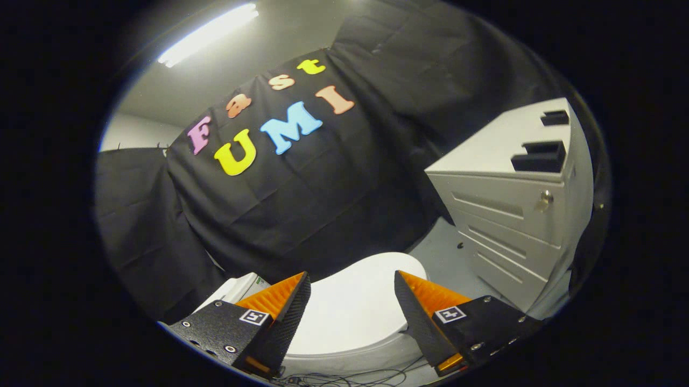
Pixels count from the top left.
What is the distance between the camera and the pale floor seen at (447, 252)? 91.3 cm
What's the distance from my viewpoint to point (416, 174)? 116.1 cm
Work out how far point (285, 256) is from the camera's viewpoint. 105.5 cm
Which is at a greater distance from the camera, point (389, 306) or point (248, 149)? Point (248, 149)
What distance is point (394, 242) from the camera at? 122.0 cm
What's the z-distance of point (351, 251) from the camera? 115.8 cm
